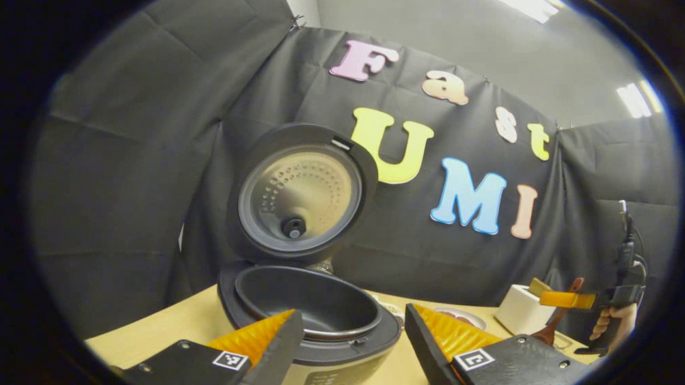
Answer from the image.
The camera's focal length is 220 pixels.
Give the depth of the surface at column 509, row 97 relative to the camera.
971mm
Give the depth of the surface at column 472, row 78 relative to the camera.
983mm
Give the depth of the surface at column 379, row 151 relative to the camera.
862mm
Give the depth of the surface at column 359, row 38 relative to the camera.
986mm
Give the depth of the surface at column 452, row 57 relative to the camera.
1047mm
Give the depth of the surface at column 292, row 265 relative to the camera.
374mm
